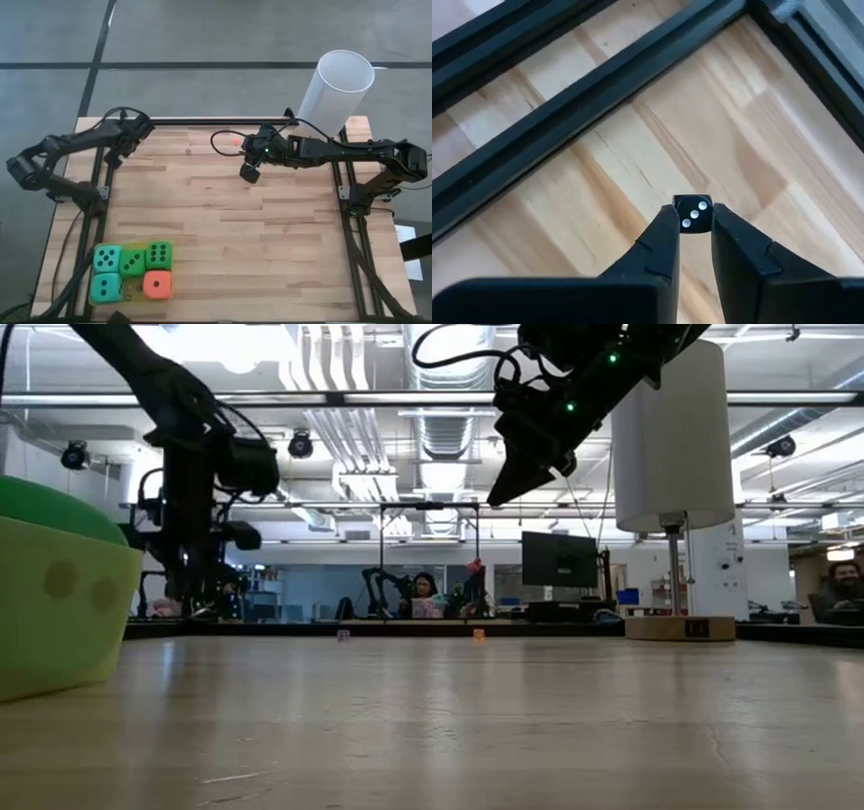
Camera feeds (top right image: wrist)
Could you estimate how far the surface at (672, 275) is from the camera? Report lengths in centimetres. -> 6.2
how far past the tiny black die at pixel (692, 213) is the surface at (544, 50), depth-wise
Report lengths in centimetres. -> 6.9
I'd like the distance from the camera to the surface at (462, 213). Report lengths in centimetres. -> 13.9
